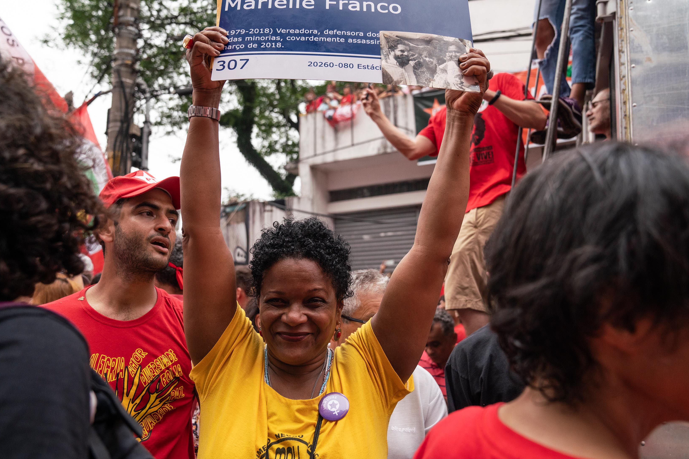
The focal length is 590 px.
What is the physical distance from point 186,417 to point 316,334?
80 centimetres

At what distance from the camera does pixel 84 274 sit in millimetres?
5159

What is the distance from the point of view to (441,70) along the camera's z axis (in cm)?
206

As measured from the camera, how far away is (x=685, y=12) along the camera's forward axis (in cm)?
220

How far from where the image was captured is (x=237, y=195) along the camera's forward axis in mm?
19198

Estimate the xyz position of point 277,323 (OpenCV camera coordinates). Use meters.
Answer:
(-0.23, 0.33, 2.03)

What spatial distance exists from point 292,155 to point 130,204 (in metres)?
16.7

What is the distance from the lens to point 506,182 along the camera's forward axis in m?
3.92

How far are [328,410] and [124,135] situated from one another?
6.78 metres

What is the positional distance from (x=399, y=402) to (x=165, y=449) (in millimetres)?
979

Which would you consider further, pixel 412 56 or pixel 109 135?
pixel 109 135

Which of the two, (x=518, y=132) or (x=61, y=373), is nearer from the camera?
(x=61, y=373)

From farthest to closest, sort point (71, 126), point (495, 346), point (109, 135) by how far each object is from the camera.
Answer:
point (109, 135)
point (495, 346)
point (71, 126)

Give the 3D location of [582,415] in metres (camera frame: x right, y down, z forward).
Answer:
(0.39, 0.31, 0.97)

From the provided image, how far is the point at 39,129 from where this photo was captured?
1.01 m

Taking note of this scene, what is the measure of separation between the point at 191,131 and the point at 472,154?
2518 mm

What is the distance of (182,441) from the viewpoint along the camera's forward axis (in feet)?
7.93

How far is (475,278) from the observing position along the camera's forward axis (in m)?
3.86

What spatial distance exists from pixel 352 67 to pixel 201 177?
0.65 m

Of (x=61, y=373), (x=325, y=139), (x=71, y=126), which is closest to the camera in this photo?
(x=61, y=373)

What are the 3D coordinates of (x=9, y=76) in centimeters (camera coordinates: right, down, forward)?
(-61, -28, 105)

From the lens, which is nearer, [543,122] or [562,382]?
[562,382]

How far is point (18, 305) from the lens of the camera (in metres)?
0.92
